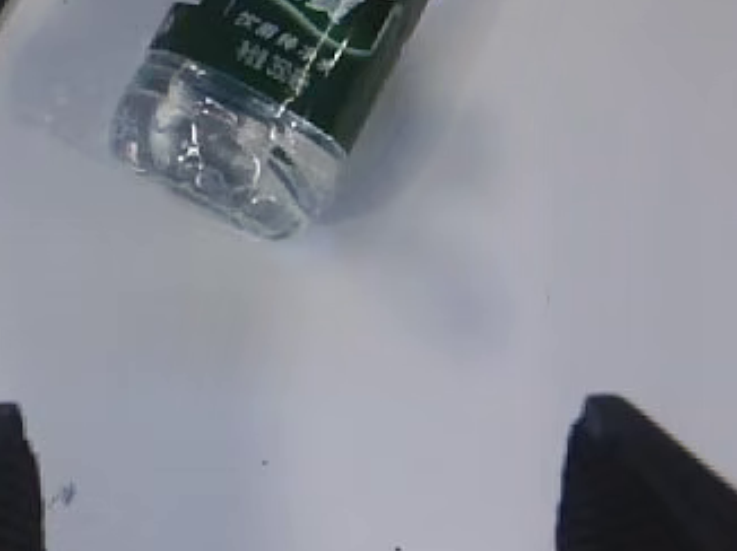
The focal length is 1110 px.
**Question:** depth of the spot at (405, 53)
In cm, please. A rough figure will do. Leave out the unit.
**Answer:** 33

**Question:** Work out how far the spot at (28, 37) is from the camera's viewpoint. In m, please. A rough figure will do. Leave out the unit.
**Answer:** 0.32

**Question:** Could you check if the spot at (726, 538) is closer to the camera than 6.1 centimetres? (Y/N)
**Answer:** N

